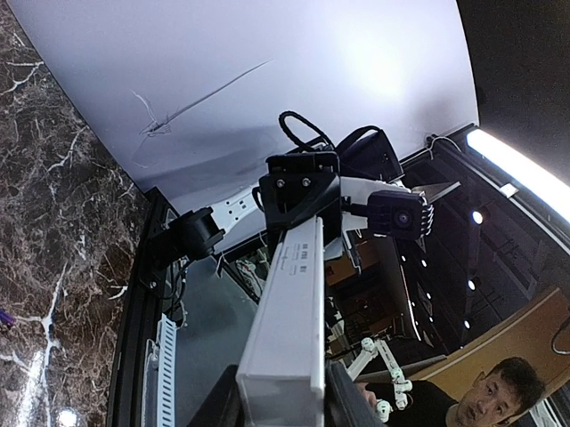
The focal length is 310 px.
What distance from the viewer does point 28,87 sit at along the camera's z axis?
38.2 cm

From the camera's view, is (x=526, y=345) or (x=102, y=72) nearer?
(x=102, y=72)

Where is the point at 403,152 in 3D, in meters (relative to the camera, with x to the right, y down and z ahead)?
(0.361, -0.180, 0.820)

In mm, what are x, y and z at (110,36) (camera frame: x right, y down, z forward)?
(-357, -381, 511)

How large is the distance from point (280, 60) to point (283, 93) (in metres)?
0.079

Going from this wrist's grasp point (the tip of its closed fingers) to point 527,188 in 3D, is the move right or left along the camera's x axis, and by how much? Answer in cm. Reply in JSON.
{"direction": "right", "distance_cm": 49.4}

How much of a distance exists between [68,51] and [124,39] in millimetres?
136

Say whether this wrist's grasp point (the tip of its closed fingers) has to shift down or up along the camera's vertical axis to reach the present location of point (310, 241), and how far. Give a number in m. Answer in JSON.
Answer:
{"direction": "up", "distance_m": 0.039}

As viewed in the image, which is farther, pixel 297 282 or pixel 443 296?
pixel 443 296

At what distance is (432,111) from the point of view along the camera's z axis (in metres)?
0.755

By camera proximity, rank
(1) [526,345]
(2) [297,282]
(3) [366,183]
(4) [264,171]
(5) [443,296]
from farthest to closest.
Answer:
(5) [443,296] → (1) [526,345] → (4) [264,171] → (3) [366,183] → (2) [297,282]

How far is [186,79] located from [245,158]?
0.245m

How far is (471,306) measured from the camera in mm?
3552

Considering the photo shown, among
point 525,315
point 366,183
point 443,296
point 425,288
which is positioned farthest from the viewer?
point 425,288

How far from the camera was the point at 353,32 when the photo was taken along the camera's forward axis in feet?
1.989

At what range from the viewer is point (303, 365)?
0.257ft

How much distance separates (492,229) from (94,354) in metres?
3.923

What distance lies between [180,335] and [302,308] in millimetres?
503

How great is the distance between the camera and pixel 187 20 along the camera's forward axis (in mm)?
534

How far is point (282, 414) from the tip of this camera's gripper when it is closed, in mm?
15

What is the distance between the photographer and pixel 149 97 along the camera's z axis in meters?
0.612

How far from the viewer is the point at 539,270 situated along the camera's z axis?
2323mm

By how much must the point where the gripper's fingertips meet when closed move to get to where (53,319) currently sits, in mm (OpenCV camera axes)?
(-272, 72, 192)

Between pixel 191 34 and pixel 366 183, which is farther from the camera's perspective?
pixel 191 34

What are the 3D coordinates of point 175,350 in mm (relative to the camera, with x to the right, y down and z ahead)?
(-181, 242, 487)

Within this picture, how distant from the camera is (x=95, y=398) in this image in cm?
28.0

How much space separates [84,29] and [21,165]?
0.365 metres
